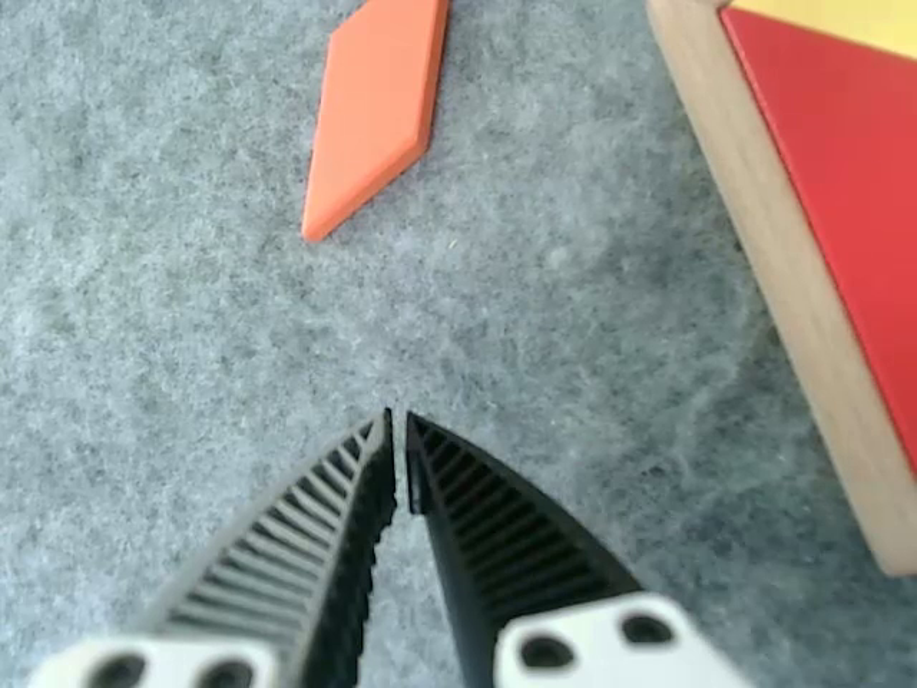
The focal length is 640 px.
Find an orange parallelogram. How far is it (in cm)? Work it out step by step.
Position in the image: (376, 102)
Edges: (318, 111), (431, 128)
Span in the image = sqrt((431 - 318)^2 + (128 - 111)^2) = 114 px
True span ≈ 2.7 cm
Depth = focal length * true span / span in the image = 640 * 2.7 / 114 = 15.2 cm
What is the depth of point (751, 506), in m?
0.13
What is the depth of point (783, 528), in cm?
12.5
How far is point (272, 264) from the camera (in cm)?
15.7
